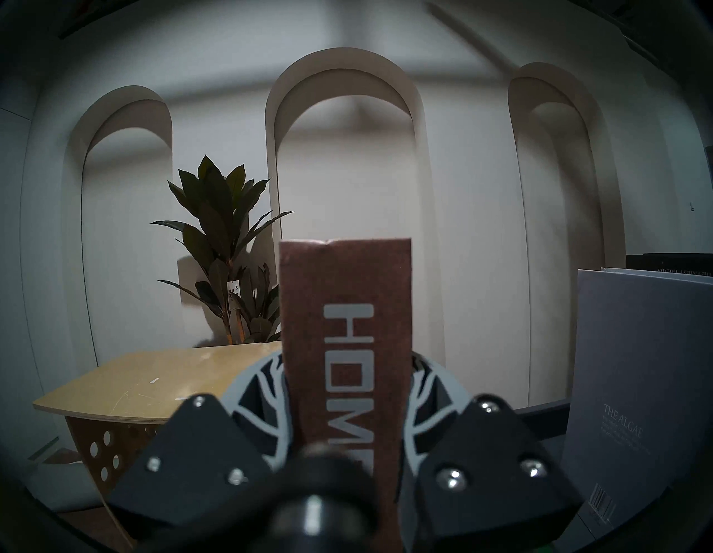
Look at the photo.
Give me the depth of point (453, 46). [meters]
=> Approx. 1.288 meters
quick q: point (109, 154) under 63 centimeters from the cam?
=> No
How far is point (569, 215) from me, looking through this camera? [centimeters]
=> Approx. 155.0 centimeters
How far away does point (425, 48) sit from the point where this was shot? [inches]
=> Approx. 50.5 inches
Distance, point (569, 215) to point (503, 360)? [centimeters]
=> Approx. 103.3 centimeters
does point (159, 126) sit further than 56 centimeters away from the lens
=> Yes
